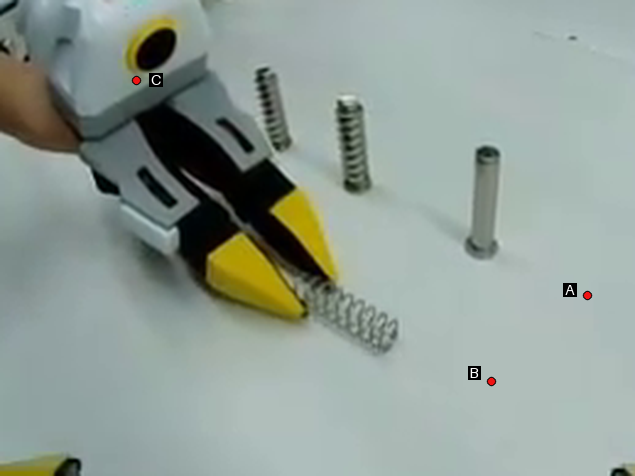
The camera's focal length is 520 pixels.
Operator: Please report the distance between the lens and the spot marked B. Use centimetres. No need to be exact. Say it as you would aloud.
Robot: twenty centimetres
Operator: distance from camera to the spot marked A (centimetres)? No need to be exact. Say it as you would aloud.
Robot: twenty-two centimetres
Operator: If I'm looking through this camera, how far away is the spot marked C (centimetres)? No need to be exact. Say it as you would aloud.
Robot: twenty-two centimetres
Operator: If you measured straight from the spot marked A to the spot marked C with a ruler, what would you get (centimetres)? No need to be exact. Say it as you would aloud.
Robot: twenty-three centimetres
